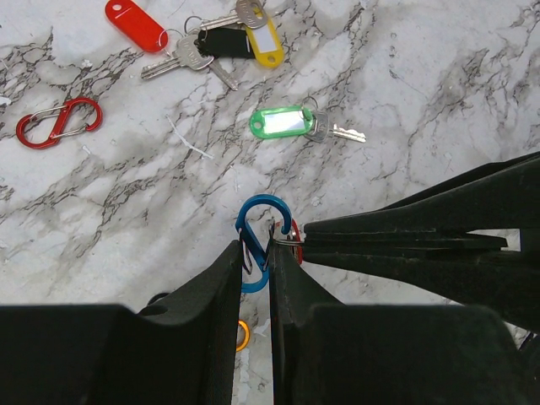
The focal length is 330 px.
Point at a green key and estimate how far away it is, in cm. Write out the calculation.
Position in the image: (283, 121)
Edges: (250, 125), (313, 118)
Size in pixels = sqrt((313 - 250)^2 + (125 - 118)^2) = 63 px
True size ≈ 4.8 cm
Depth = focal length * true size / size in pixels = 330 * 4.8 / 63 = 25.1 cm
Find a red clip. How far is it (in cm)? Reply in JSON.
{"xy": [53, 139], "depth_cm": 20.6}
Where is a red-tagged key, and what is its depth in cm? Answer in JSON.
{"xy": [124, 13], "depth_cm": 22.7}
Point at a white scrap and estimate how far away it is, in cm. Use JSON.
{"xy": [171, 122], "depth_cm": 23.0}
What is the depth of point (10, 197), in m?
0.201
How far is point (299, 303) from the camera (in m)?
0.078
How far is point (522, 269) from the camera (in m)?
0.071
